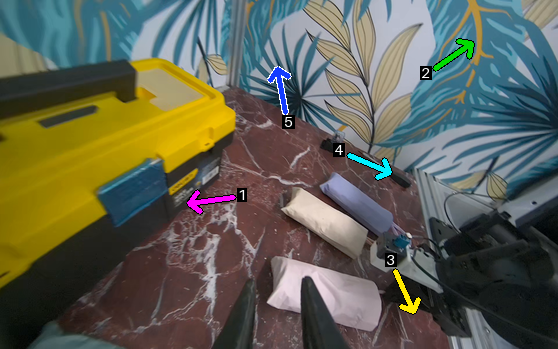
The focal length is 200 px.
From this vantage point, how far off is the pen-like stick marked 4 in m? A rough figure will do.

The depth is 0.62 m.

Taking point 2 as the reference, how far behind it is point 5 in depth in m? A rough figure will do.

Point 5 is 0.21 m farther back.

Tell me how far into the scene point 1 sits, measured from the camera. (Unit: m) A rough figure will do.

Its depth is about 0.36 m.

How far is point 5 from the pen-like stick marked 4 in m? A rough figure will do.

Close to 0.50 m.

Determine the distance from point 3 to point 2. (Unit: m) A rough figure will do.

0.59 m or so.

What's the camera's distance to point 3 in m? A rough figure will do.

Point 3 sits about 0.36 m away.

